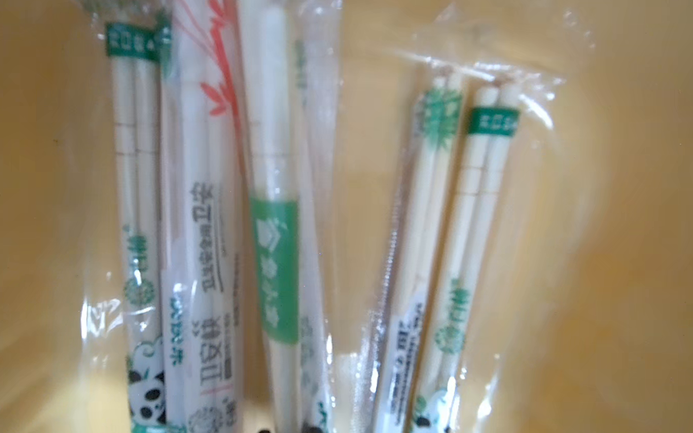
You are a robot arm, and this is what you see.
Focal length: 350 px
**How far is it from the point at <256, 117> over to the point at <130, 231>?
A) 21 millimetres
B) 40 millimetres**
B

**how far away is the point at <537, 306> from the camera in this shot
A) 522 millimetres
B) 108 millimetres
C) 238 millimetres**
B

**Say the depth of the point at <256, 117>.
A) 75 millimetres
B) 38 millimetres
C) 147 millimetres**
A

